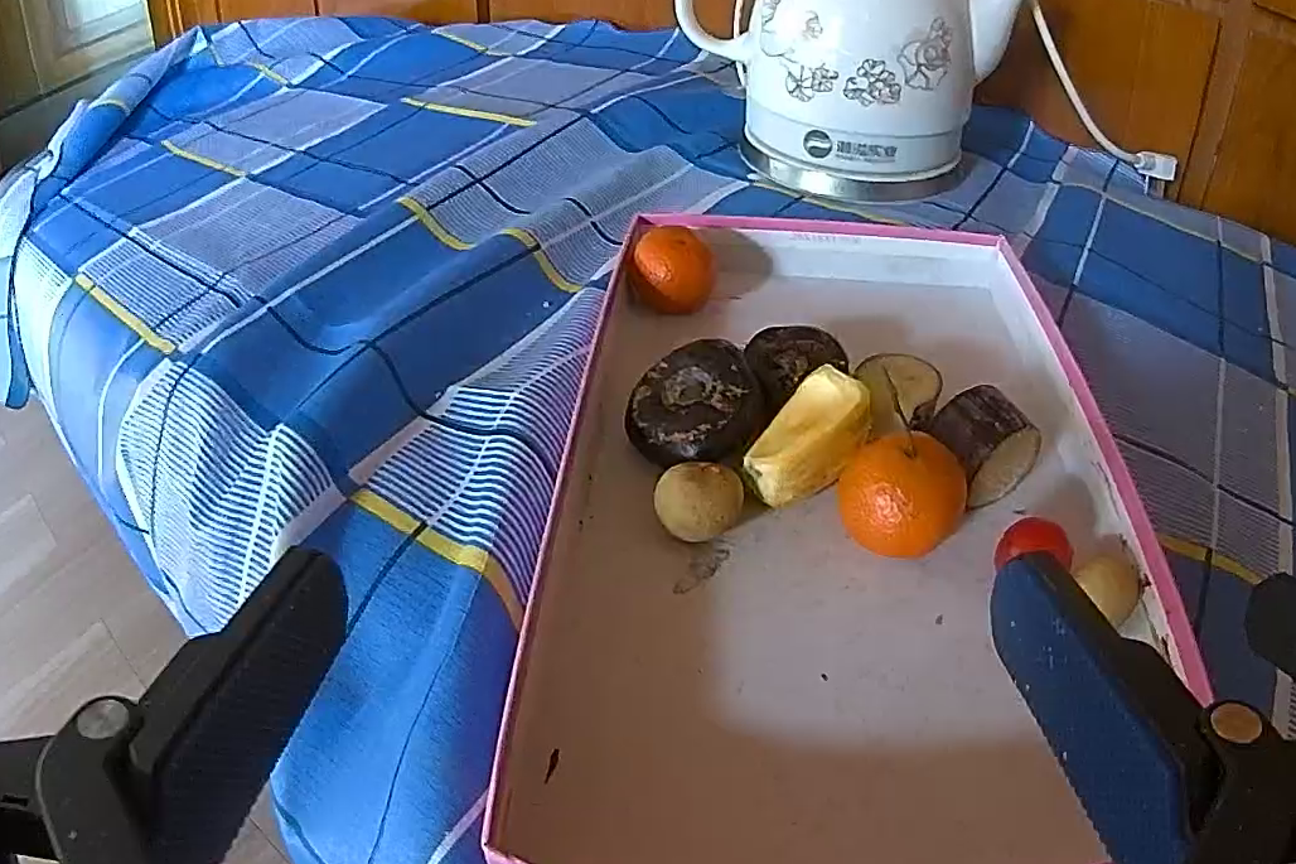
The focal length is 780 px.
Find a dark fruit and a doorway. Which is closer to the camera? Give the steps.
Dark fruit: at (697, 404), depth ≈ 26.1 cm
Doorway: at (88, 34), depth ≈ 302.3 cm
Comparison: 26.1 < 302.3
Closer to the camera: dark fruit
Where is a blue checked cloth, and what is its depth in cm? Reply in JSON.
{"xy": [298, 279], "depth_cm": 35.8}
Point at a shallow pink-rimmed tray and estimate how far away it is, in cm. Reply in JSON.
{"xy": [802, 723], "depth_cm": 19.1}
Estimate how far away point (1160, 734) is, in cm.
6.3
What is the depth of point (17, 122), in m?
2.771
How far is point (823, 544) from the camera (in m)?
0.244
